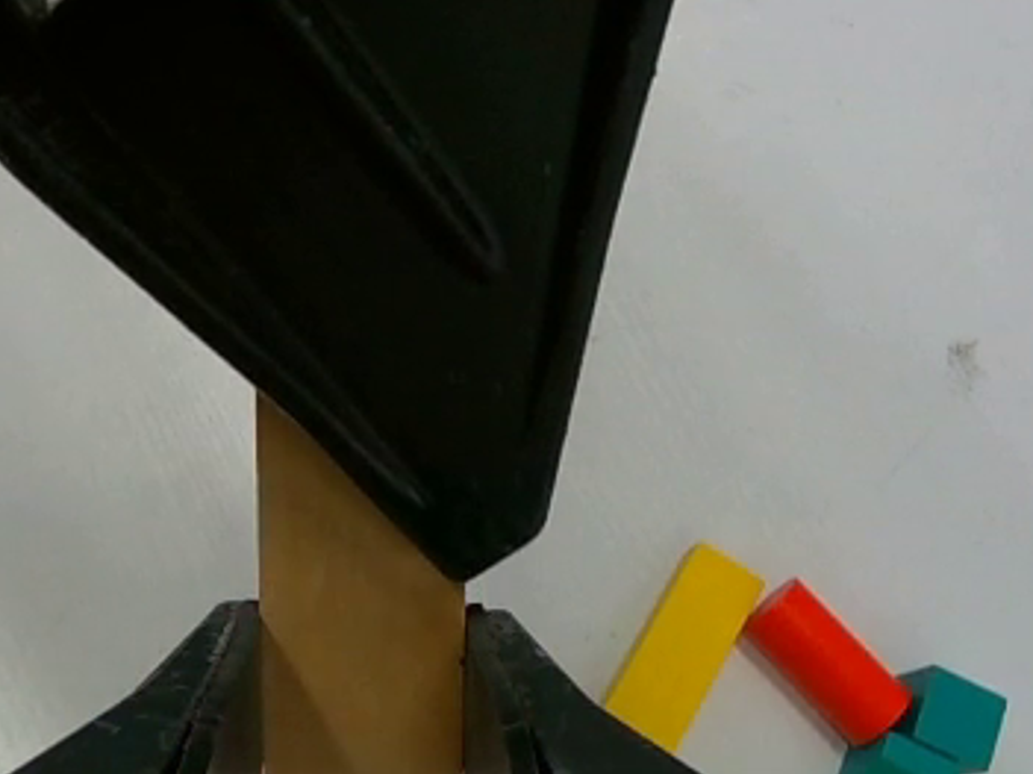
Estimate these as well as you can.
If tape were laid horizontally from the left edge of the picture, which would it reach only using more tape, the red cylinder near <793, 628> or the teal cube near <955, 716>?
Answer:
The teal cube
If x-coordinates increased from the right edge toward the left edge, would the yellow block near <707, 604> have a higher x-coordinate than the teal cube near <955, 716>?
Answer:
Yes
Is the red cylinder near <793, 628>'s pixel x-coordinate greater than half the image width?
Answer:
Yes
